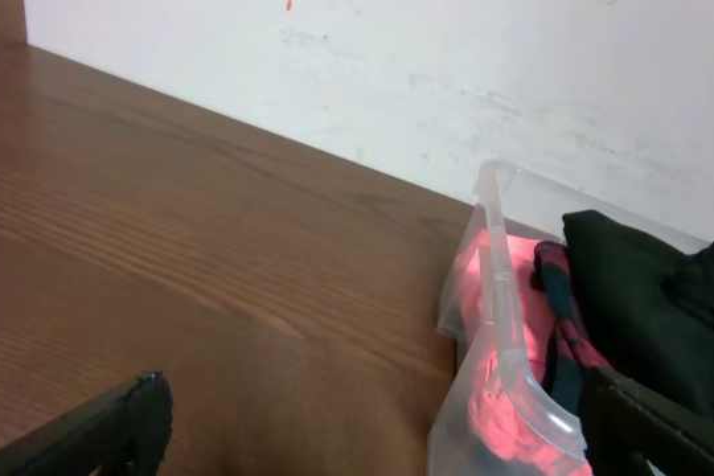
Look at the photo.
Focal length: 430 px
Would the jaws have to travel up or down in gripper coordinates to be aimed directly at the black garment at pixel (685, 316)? Down
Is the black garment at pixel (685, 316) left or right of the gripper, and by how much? Right: 7.4 inches
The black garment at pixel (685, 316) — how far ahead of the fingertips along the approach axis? 5.3 inches
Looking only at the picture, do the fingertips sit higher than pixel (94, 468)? Yes
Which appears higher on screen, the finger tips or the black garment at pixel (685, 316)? The black garment at pixel (685, 316)
